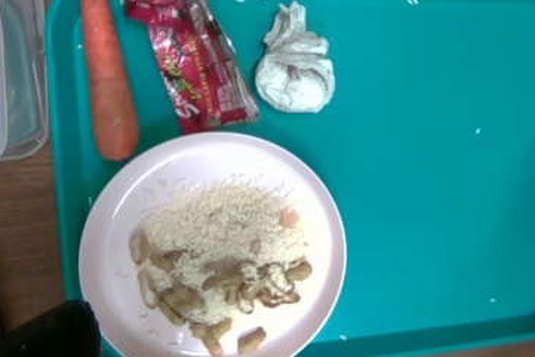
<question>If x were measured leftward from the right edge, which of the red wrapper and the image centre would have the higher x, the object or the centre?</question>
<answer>the object</answer>
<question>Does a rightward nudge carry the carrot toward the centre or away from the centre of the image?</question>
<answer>toward the centre</answer>
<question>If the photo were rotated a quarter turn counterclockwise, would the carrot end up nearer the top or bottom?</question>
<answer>bottom</answer>
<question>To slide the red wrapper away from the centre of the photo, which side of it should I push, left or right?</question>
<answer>right</answer>
